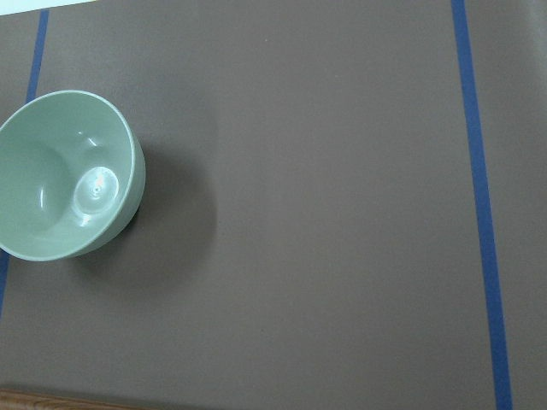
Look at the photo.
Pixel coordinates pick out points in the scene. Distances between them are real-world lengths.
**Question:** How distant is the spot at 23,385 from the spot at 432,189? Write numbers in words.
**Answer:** Thirty-six centimetres.

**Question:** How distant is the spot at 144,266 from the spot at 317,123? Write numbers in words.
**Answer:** Nineteen centimetres.

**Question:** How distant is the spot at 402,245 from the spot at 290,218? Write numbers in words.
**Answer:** Nine centimetres.

